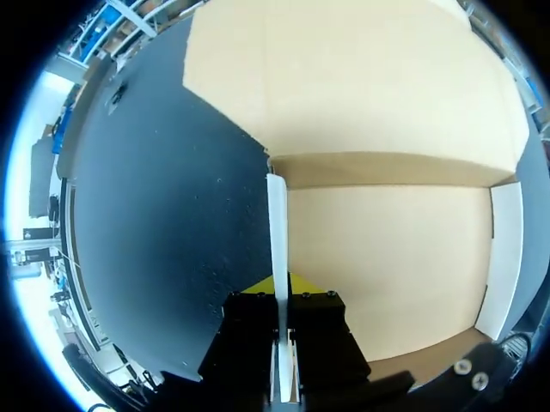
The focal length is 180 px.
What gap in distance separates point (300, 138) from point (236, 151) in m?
0.045

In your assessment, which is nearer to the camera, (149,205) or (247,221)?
(247,221)

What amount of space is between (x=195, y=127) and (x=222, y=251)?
104 millimetres

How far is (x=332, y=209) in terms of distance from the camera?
10.9cm

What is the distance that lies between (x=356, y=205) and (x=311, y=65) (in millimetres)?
109

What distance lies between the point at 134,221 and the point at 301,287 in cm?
17.6

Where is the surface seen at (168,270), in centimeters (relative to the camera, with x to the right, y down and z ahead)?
(-10.1, 5.1, 12.9)

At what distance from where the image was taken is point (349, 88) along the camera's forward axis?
0.099 meters

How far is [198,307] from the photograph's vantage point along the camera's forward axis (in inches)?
4.79

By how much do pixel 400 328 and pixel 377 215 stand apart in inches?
4.43

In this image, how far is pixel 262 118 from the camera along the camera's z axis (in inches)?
4.39

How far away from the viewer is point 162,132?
13.8cm

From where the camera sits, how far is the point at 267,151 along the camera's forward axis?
0.366 feet

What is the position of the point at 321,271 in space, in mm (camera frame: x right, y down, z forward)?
(25, 39, 112)

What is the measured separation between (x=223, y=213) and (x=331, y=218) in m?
0.072

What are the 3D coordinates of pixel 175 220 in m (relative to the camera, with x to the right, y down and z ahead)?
(-0.087, 0.006, 0.128)

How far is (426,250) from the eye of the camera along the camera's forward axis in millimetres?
109

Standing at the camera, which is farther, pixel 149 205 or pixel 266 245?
pixel 149 205

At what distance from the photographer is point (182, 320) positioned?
0.415 feet

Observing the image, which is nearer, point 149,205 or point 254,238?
point 254,238

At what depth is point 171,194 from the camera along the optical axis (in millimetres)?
130
